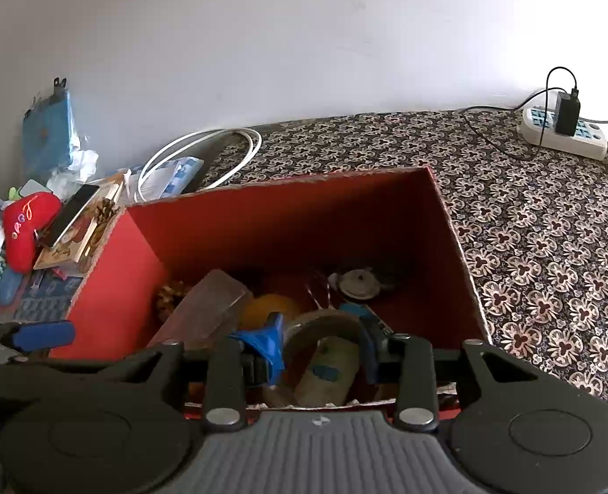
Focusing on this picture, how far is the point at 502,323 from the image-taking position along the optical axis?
264 mm

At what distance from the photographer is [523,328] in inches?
9.99

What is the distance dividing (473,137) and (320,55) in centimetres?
30.4

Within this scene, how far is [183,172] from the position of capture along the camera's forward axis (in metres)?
0.59

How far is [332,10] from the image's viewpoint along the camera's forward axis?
456mm

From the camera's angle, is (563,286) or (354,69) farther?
(354,69)

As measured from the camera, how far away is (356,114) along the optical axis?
1.951 ft

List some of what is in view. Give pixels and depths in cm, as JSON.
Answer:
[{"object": "brown tape roll", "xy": [319, 319], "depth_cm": 21.6}, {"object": "pale bottle", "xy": [328, 372], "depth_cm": 24.6}]

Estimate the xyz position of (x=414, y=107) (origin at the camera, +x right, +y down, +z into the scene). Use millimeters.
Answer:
(209, -266, 565)

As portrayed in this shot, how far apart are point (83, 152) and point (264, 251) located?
2.100 feet

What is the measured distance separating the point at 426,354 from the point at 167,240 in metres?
0.30

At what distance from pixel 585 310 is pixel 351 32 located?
0.54m

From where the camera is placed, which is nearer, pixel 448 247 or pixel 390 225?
pixel 448 247

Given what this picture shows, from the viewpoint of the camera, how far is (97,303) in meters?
0.24

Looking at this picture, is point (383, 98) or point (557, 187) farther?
point (383, 98)

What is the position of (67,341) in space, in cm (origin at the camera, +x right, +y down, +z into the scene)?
(-17.1, 6.8, 18.6)

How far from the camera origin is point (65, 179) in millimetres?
637

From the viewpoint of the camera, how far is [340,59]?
1.714 ft
